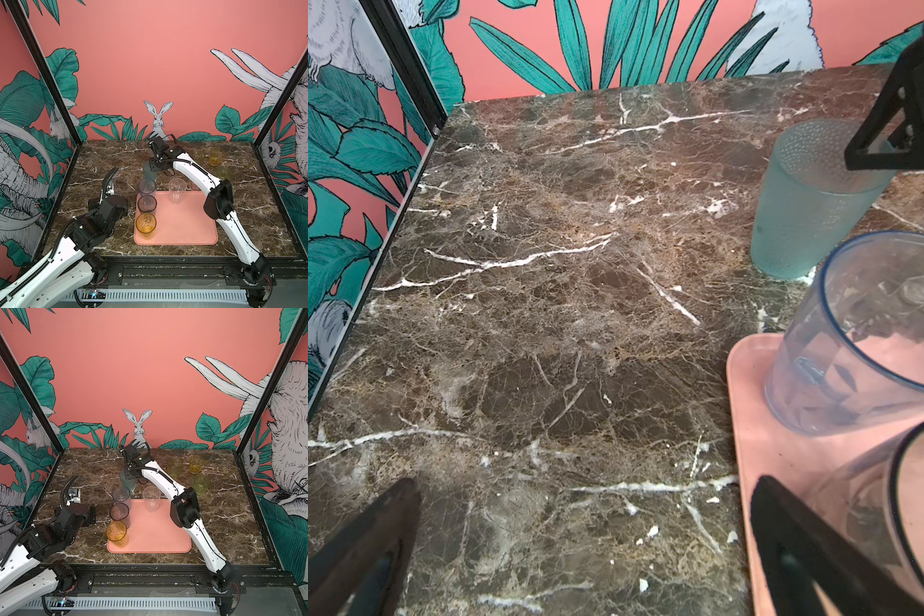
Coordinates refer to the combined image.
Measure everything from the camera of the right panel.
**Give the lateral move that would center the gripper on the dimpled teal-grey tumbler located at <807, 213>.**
Right 0.172 metres.

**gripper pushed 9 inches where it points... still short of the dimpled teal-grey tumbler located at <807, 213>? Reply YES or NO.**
NO.

